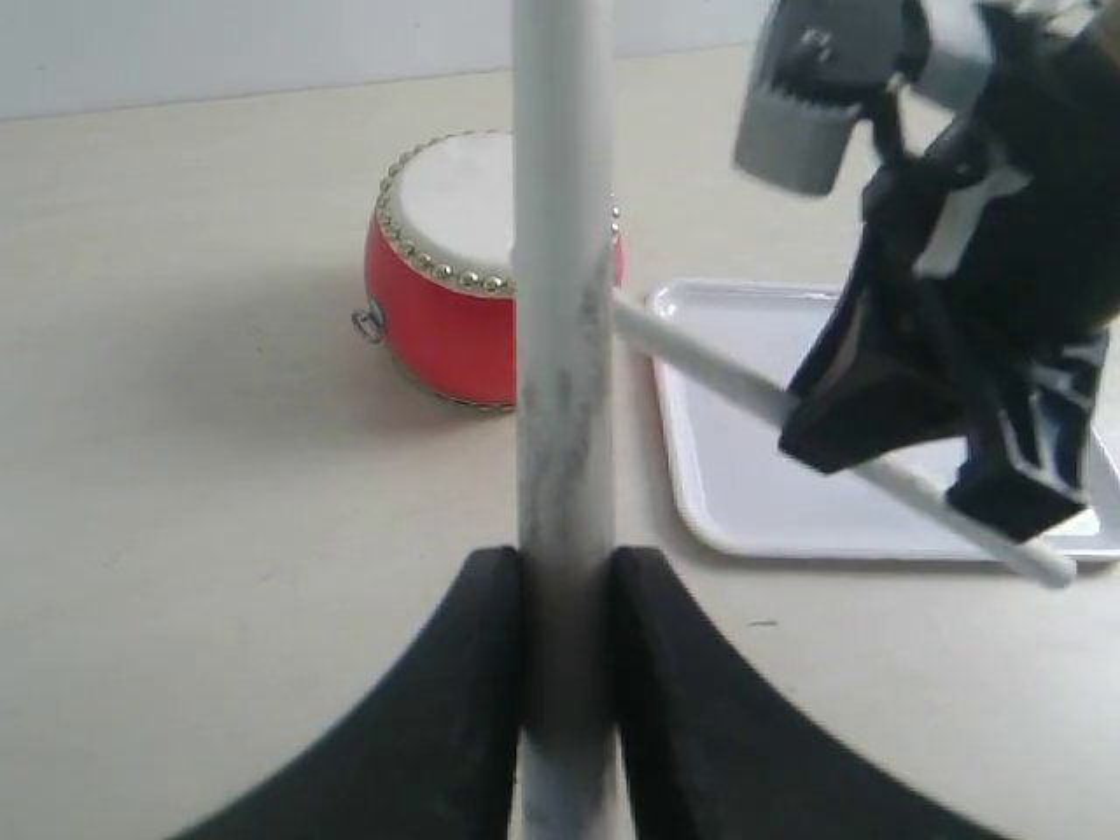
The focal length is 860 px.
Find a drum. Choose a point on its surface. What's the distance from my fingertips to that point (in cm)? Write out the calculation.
Where the fingertips would meet: pixel (568, 610), depth ~ 12.0 cm
Drum: pixel (441, 287), depth ~ 40.3 cm
Ahead = object depth - fingertip depth = 40.3 - 12.0 = 28.3 cm
Right of the fingertips ~ -5.5 cm
Down from the fingertips ~ -7.5 cm
Distance = sqrt(ahead**2 + right**2 + down**2) = sqrt(28.3**2 + (-5.5)**2 + (-7.5)**2) = 29.8 cm
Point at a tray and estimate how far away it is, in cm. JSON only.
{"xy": [748, 499], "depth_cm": 45.6}
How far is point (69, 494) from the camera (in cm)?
41.7
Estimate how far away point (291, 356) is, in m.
0.485
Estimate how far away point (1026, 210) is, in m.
0.225
